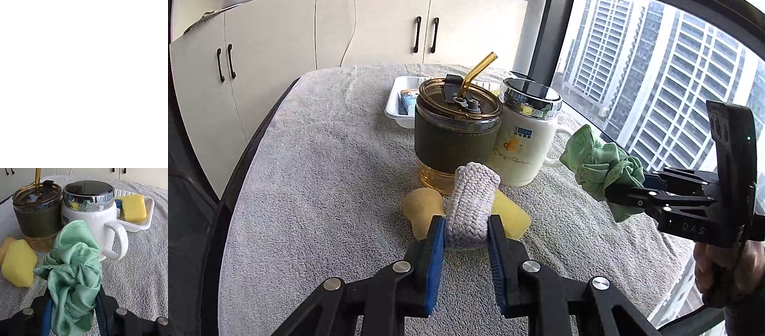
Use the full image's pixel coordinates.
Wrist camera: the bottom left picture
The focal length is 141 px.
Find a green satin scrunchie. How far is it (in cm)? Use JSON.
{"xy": [74, 274], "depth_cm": 10.3}
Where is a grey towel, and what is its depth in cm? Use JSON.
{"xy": [154, 285], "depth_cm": 19.6}
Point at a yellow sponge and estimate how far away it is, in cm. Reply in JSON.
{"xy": [19, 266], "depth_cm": 19.1}
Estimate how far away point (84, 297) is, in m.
0.09
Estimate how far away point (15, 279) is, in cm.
18.8
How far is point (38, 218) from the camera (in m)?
0.21
